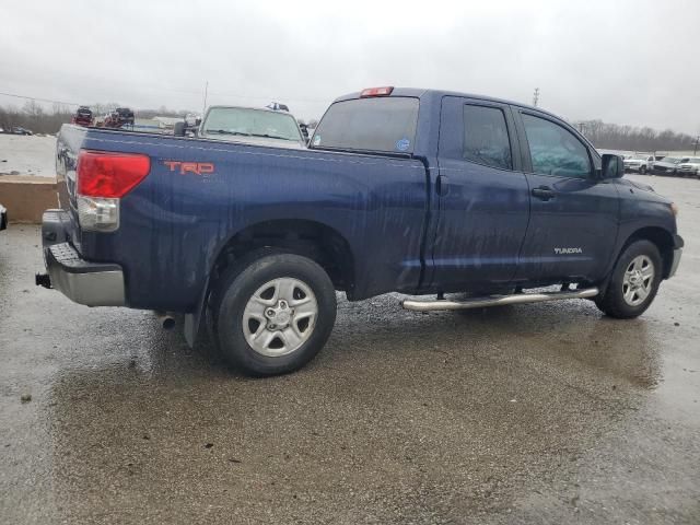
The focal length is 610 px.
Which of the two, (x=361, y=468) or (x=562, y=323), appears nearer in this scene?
(x=361, y=468)

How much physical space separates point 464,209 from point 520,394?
1.35 m

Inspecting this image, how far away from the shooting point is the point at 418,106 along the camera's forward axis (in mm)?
4539

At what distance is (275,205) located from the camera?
3674mm

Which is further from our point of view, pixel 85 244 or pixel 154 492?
pixel 85 244

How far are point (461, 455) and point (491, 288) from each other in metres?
2.09

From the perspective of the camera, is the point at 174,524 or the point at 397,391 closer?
the point at 174,524

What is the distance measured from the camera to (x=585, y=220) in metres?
5.27

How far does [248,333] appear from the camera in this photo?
379 cm

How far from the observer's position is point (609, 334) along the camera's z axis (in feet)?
18.0

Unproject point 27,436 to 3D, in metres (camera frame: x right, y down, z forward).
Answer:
(-1.59, 0.86, 3.02)

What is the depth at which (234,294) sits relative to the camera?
3668 millimetres

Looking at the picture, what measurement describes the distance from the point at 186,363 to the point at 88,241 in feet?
3.92

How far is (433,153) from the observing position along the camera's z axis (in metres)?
4.37

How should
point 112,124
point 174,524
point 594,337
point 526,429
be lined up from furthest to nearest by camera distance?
1. point 112,124
2. point 594,337
3. point 526,429
4. point 174,524

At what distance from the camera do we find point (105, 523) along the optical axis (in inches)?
94.7

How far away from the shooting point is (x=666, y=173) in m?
50.9

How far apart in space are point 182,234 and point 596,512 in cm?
250

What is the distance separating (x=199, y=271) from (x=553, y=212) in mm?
2980

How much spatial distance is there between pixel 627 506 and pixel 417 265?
6.79 ft

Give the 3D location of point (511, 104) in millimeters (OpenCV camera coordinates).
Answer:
(1311, -1285, 4961)

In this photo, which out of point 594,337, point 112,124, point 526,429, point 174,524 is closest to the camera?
point 174,524

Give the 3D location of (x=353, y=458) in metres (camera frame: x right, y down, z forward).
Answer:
(0.02, 0.97, 3.03)
